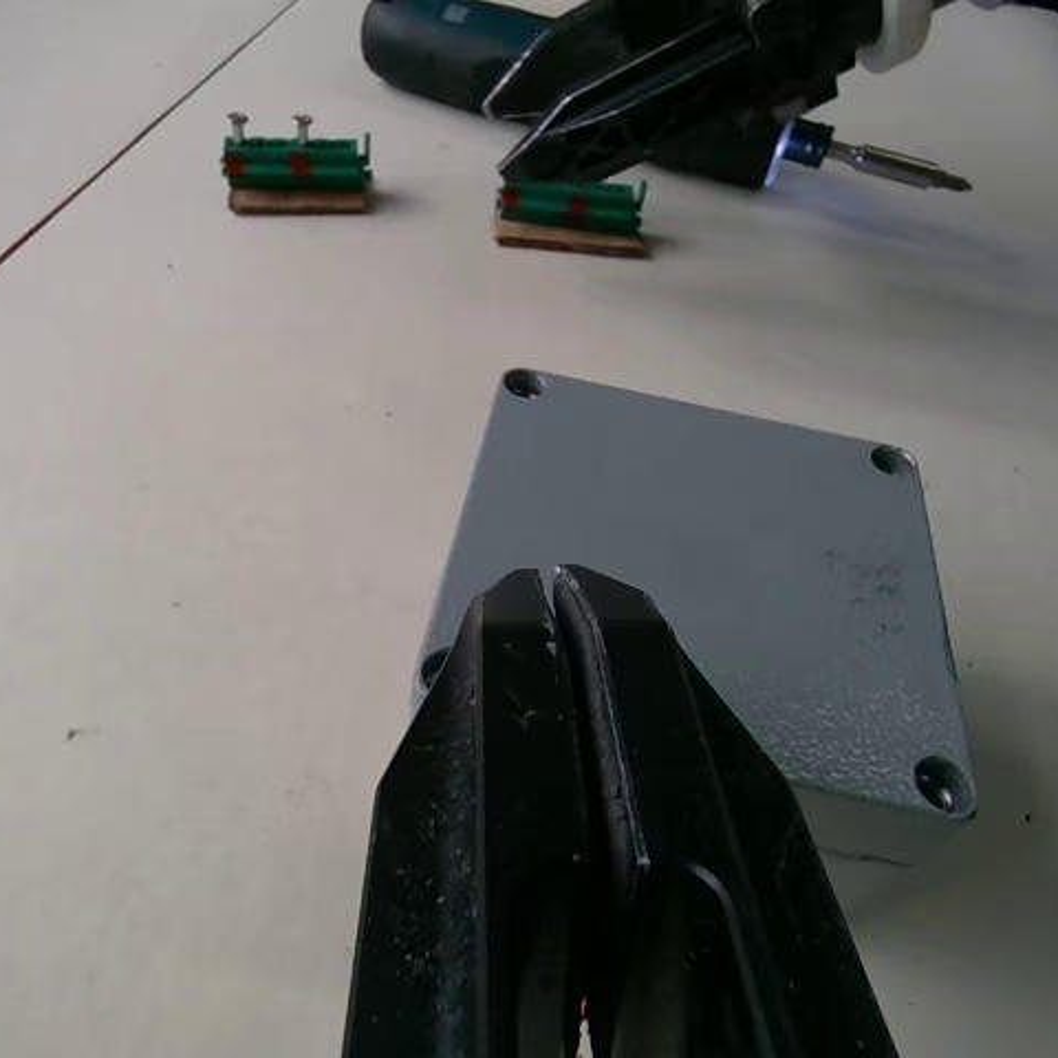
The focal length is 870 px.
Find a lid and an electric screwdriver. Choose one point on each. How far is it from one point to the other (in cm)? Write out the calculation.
Lid: pixel (732, 576), depth: about 13.0 cm
Electric screwdriver: pixel (463, 47), depth: about 32.7 cm
Difference in the image plane: about 19.3 cm
Depth difference = 32.7 - 13.0 = 19.7 cm
Total distance = sqrt(difference in the image plane^2 + depth difference^2) = sqrt(19.3^2 + 19.7^2) = 27.6 cm
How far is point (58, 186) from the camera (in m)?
0.286
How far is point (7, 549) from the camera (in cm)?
19.3
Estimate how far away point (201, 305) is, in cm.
25.4
